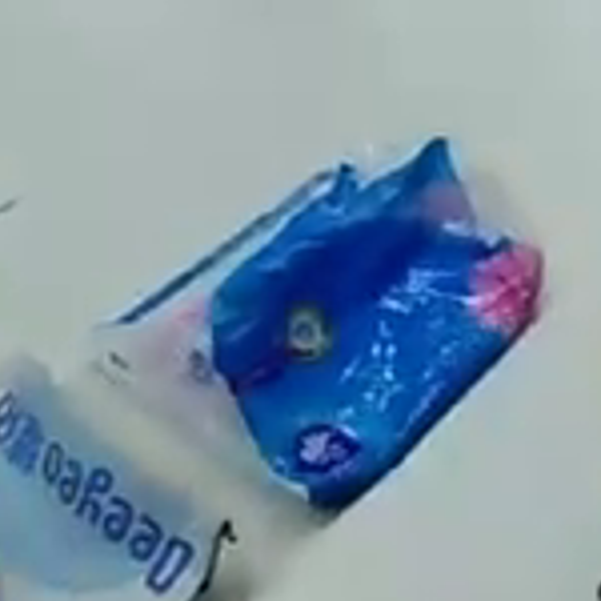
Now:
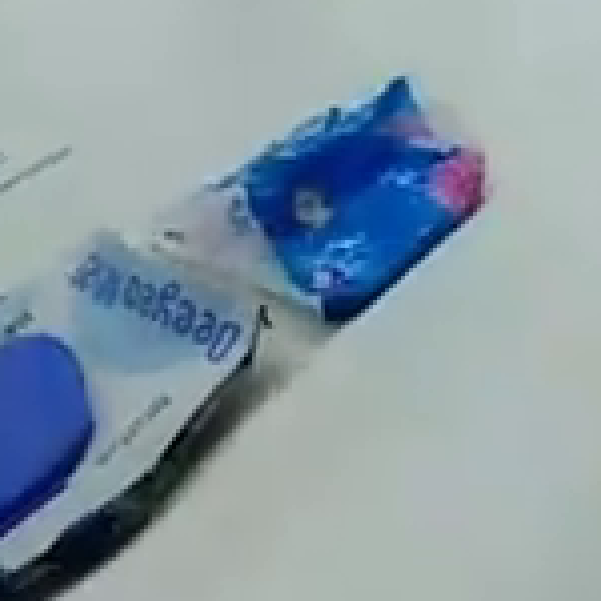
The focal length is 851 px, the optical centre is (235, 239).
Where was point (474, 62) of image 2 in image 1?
[521, 87]
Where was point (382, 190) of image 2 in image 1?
[404, 301]
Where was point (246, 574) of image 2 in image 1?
out of view
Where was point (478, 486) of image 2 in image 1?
out of view
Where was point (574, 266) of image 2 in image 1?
out of view
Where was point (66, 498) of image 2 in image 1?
out of view
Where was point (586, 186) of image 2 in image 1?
out of view
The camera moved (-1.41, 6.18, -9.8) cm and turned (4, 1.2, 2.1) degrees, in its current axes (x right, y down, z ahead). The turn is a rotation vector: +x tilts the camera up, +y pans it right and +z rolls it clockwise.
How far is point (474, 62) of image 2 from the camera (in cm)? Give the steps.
Match in image 1: (521, 87)
Lens distortion: too large to triangulate
Estimated depth ≈ 52.7 cm
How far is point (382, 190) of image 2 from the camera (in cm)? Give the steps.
Match in image 1: (404, 301)
Lens distortion: small
With the camera's turn undone = (404, 301) rotated by (-4, -1.2, -2.1) degrees = (390, 355)
Parallax in y = 355 - 190 = 165 px
Pixels from centre = 355 - 239 = 116 px
Depth = (focal length × move down - pixels from centre × move ahead) / parallax = (851 × 6.18 - 116 × (-9.8)) / 165 = (5259.18 - (-1136.8)) / 165 = 6395.98 / 165 = 38.8 cm
